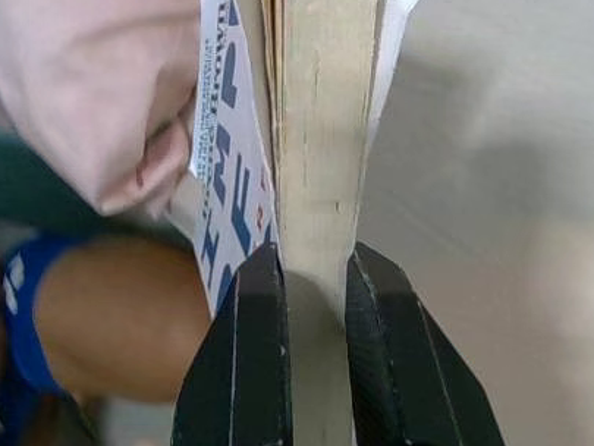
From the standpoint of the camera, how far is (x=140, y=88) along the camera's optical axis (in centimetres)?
40.4

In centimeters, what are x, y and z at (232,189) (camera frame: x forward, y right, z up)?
(20.0, -2.2, 1.2)

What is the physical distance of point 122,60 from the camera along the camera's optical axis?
0.39 meters

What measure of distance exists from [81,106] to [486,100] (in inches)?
10.29

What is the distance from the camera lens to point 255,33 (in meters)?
0.09

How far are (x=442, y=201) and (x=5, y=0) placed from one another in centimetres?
31.6

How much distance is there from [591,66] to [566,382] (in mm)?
151

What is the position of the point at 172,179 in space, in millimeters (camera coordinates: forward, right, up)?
(437, -93, 33)

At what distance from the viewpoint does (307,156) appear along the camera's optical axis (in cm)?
9.3

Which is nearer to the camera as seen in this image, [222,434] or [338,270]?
[222,434]

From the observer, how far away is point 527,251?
28.4 cm

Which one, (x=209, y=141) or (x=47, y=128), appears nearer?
(x=209, y=141)

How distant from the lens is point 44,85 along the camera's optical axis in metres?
0.39

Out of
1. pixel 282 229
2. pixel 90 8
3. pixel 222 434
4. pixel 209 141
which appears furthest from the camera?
pixel 90 8

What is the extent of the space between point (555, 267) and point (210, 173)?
0.16 metres

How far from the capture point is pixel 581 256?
27.2 centimetres

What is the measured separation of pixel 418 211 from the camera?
31.5 cm

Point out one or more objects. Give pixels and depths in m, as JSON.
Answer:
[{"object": "book", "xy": [321, 59], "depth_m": 0.090}]
